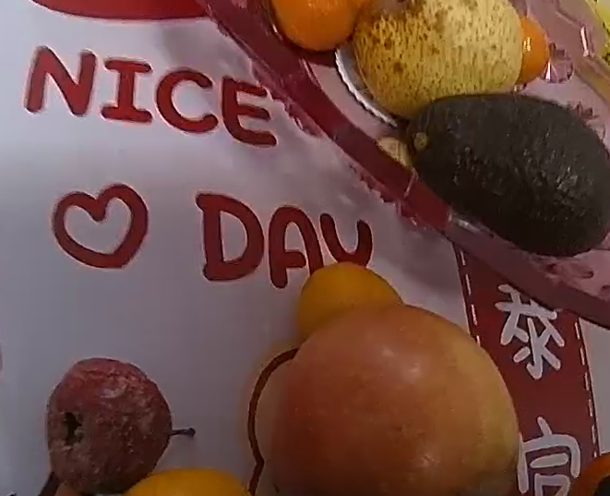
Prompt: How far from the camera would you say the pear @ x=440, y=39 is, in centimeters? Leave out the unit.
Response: 20.0

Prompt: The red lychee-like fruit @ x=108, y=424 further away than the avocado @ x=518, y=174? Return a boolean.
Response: False

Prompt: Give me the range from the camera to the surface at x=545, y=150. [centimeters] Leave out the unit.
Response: 18.0

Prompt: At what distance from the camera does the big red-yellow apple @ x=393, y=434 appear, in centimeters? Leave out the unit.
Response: 11.8

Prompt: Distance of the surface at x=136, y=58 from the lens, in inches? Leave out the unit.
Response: 7.9

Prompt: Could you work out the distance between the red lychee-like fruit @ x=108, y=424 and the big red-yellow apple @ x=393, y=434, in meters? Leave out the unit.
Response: 0.064

